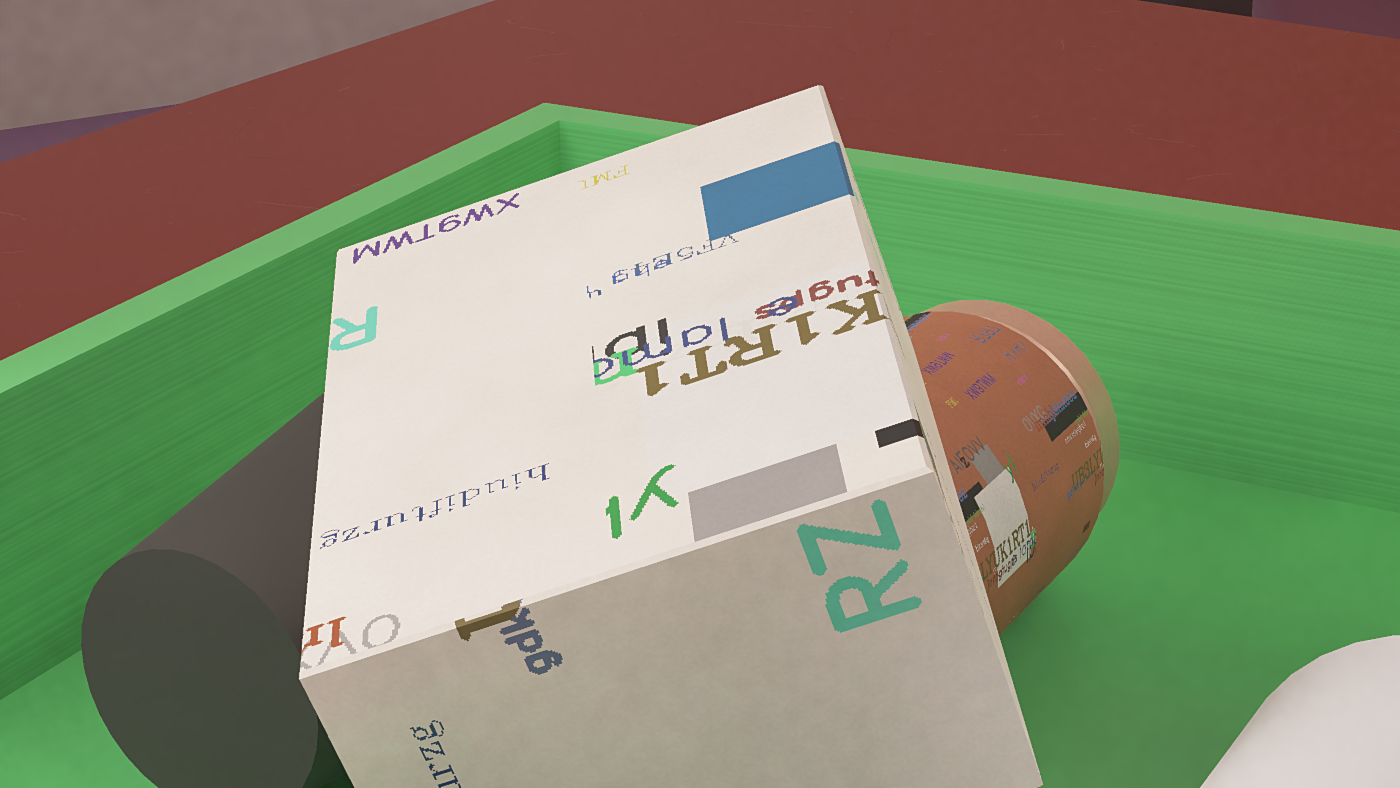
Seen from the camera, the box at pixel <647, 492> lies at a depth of 42.9cm.
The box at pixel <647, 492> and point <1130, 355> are 34.1cm apart.
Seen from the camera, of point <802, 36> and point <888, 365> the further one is point <802, 36>.
